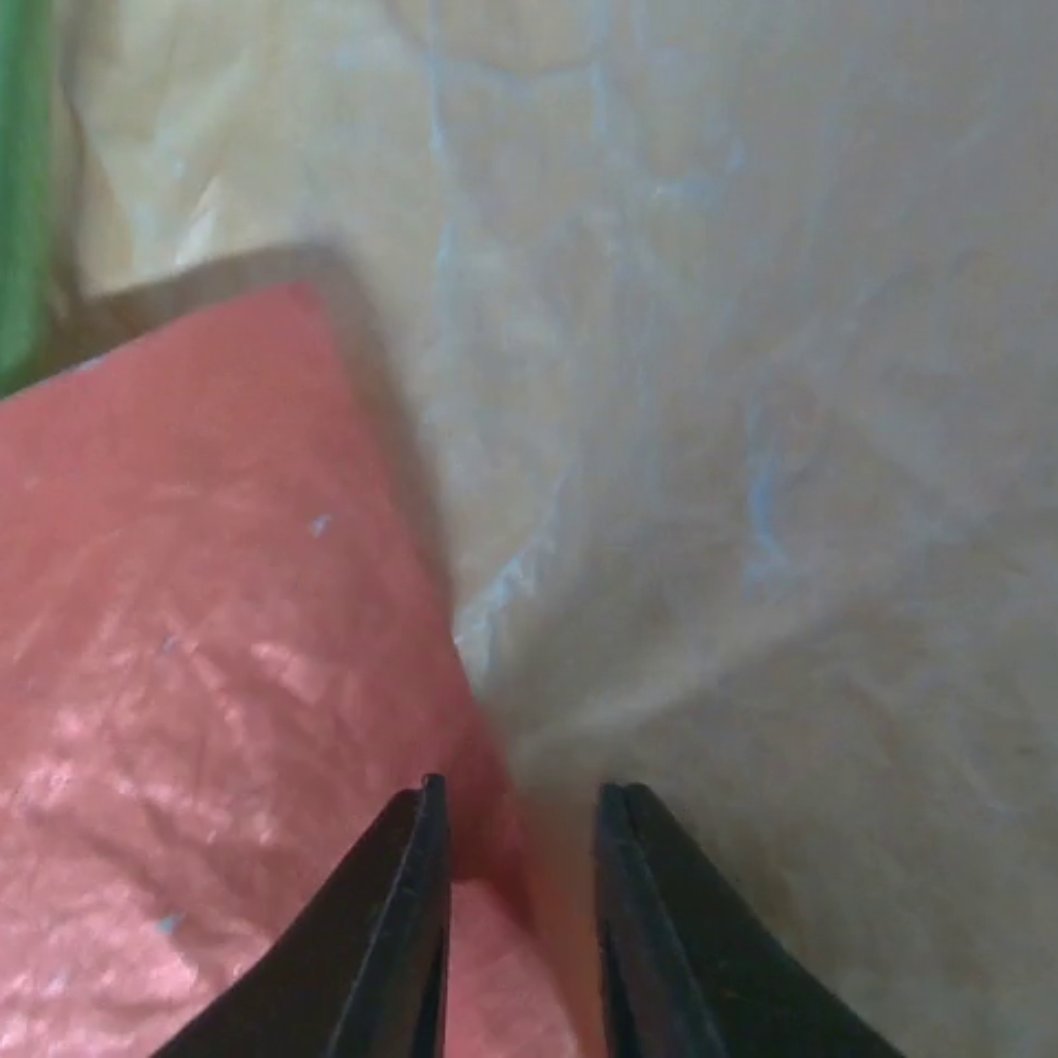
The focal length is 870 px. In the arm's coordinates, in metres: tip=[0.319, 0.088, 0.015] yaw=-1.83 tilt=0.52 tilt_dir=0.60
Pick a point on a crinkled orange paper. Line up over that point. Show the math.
Crinkled orange paper: pixel (126, 649)
Going straight down, the gripper lands at: (523, 831)
Offset right in the picture ~ -0.043 m
Offset up in the picture ~ 0.020 m
Picture right, in the arm's axes = (cos(yaw), sin(yaw)) = (cos(-1.83), sin(-1.83)) = (-0.256, -0.967)
Picture up, in the arm's axes = (-sin(yaw), cos(yaw)) = (0.967, -0.256)
Move = offset right * picture right + offset up * picture up = -0.043 * (-0.256, -0.967) + 0.020 * (0.967, -0.256) = (0.030, 0.036) m
Goal = tip + move = (0.319, 0.088) + (0.030, 0.036) = (0.349, 0.124) m
Distance to move = sqrt(0.030**2 + 0.036**2) = 0.047 m
Lined up to begin with (within 0.02 m)? 0.047 >= 0.02, so no
